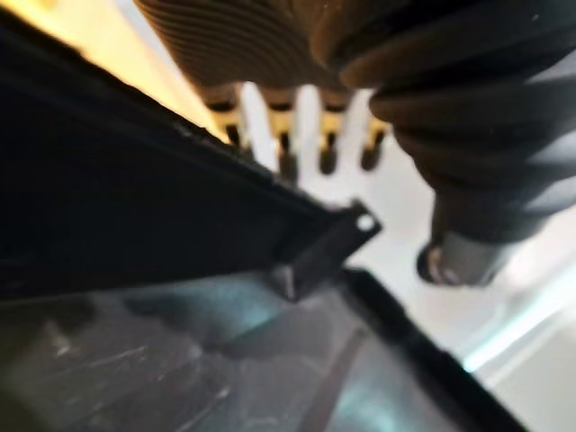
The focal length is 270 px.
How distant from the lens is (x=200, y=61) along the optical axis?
83mm

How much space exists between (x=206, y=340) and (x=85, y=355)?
0.101ft

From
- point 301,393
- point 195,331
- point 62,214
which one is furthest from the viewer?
point 301,393

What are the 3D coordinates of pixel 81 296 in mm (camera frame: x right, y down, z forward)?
(-57, 19, 73)

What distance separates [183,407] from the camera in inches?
3.60

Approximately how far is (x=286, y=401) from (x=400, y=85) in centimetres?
11.9

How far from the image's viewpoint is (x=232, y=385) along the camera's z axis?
3.61 inches

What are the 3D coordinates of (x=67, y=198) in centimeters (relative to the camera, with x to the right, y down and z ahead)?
(-5.2, -0.6, 6.2)

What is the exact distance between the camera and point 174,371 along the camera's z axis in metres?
0.07

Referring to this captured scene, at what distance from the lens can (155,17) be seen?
0.238ft

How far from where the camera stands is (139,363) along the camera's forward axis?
0.07 meters

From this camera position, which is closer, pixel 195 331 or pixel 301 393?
pixel 195 331

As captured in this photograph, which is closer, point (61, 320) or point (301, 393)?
point (61, 320)

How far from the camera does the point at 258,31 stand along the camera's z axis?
2.70 inches

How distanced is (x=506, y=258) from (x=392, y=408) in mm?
91

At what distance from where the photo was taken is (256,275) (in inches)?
4.74

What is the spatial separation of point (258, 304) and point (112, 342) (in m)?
0.05

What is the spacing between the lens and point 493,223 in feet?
0.32

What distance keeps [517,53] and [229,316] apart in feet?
0.35

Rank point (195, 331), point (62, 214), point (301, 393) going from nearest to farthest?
1. point (62, 214)
2. point (195, 331)
3. point (301, 393)

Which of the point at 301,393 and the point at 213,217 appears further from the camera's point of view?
the point at 301,393

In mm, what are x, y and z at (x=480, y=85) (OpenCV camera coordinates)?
(43, -32, 63)

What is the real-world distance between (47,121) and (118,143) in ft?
0.06
